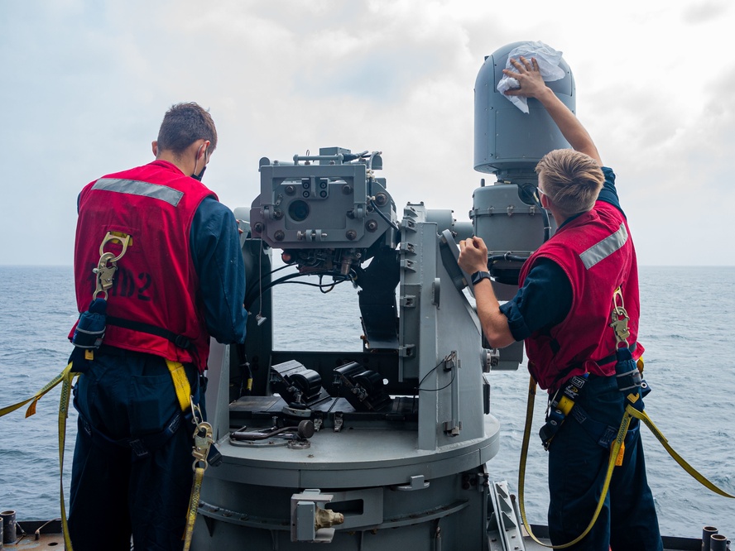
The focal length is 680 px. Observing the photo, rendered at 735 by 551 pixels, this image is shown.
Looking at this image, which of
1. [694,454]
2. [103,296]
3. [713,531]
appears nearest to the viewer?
[103,296]

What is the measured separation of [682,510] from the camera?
12.4 meters

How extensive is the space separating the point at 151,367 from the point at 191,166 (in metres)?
0.89

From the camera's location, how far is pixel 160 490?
8.78 feet

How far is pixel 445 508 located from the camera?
361 centimetres

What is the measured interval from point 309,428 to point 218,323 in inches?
39.2

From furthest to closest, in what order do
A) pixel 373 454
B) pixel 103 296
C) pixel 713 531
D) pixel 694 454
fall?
pixel 694 454
pixel 713 531
pixel 373 454
pixel 103 296

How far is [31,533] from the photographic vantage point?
213 inches

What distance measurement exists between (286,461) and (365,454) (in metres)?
0.39

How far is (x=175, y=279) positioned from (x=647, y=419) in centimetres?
208

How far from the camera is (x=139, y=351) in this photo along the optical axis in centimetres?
262

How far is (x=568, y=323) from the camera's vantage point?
297 centimetres

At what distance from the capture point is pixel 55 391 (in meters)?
20.4

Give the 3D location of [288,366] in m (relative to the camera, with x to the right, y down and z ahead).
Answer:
(-0.49, 0.56, 4.22)

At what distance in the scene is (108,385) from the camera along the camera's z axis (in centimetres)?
260

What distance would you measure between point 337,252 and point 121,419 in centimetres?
167

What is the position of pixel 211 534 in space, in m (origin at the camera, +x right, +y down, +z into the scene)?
(-0.81, 1.35, 3.57)

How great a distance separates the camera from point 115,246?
2.65m

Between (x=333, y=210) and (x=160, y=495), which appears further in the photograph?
(x=333, y=210)

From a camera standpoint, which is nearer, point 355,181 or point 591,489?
point 591,489

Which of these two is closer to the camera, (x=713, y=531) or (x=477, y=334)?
(x=477, y=334)

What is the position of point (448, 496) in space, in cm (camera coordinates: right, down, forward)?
(43, 118, 364)

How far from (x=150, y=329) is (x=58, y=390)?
795 inches
